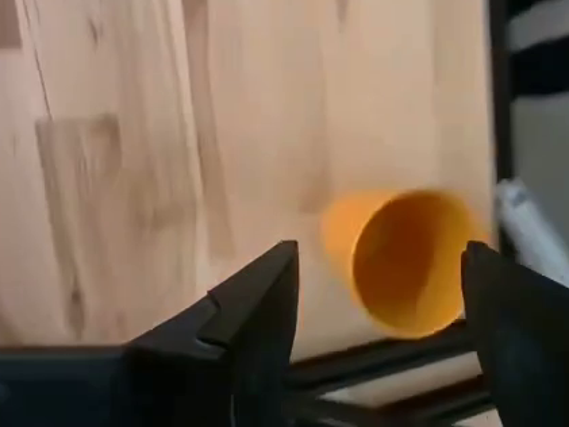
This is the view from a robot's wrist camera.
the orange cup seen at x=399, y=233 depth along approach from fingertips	15.8 cm
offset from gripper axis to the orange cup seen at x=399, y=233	2.1 cm to the right and 6.8 cm down
